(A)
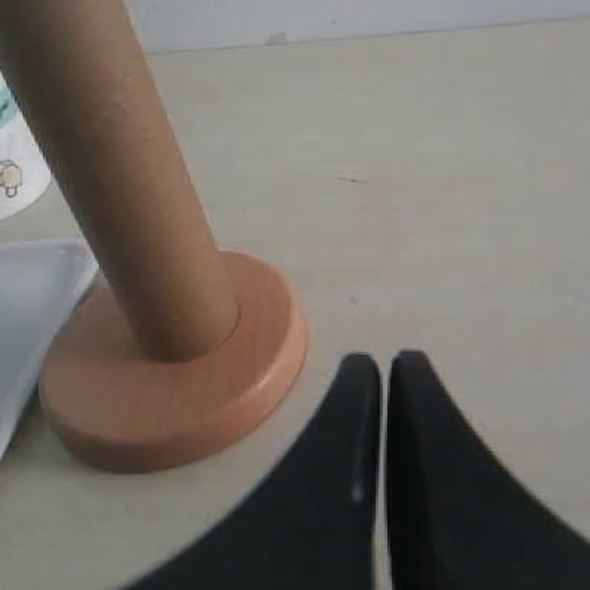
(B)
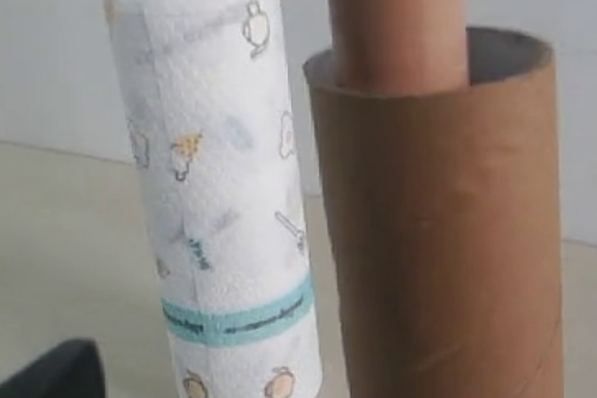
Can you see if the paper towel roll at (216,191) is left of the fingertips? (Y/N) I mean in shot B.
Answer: Y.
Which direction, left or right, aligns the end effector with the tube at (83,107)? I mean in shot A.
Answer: Left.
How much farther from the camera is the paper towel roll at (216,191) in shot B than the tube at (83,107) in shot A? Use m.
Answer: 0.134 metres.
